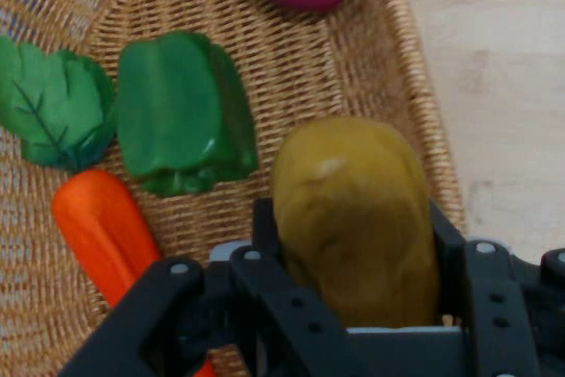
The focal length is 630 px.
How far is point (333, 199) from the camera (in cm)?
15.6
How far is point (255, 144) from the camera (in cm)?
34.2
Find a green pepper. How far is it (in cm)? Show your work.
Pixel: (184, 129)
Edges: (164, 36), (199, 191)
Size in the image = √((199 − 164)² + (191 − 36)²) = 159 px
True size ≈ 8.1 cm
Distance = focal length × true size / size in the image = 630 × 8.1 / 159 = 32.1 cm
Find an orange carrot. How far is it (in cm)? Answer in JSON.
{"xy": [103, 227], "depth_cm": 33.2}
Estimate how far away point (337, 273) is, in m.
0.158
